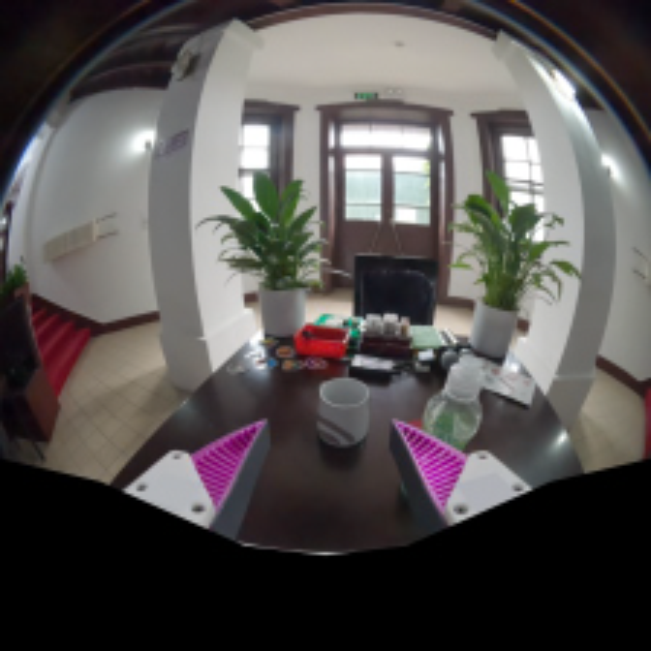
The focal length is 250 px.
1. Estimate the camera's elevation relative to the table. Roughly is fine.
about 358 mm
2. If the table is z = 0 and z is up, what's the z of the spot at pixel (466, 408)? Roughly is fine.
about 193 mm
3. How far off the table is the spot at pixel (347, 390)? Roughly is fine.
about 67 mm
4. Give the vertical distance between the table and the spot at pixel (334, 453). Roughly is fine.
about 0 mm
